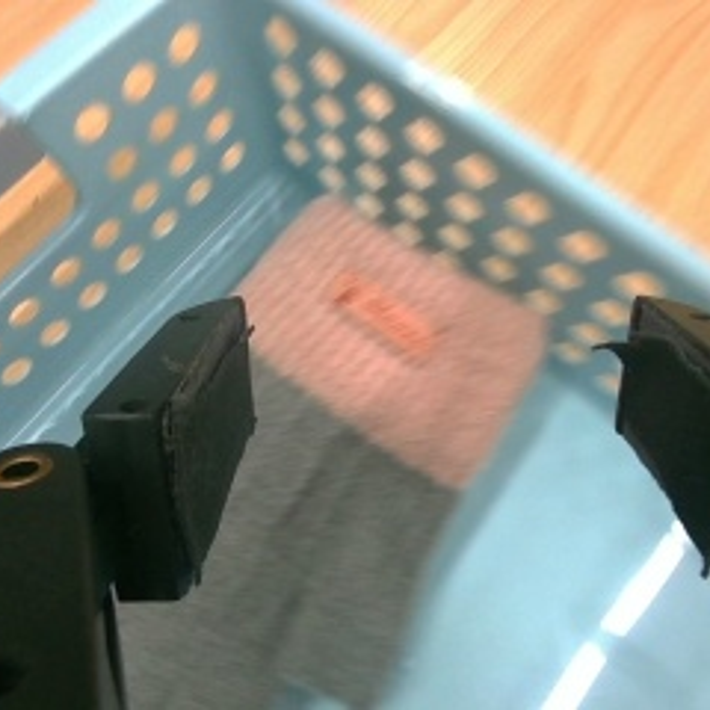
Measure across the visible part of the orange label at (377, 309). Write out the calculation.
True span ≈ 3.9 cm
Opposite edges: (335, 281), (430, 346)
Apparent span = √((430 - 335)² + (346 - 281)²) = 115 px
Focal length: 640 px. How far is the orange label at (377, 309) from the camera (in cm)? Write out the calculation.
Depth = focal length × true span / apparent span = 640 × 3.9 / 115 = 21.7 cm
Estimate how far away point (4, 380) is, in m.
0.180
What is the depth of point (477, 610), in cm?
18.9
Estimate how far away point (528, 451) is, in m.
0.202
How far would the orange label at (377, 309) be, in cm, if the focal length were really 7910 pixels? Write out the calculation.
Depth = focal length × true span / apparent span = 7910 × 3.9 / 115 = 268.3 cm
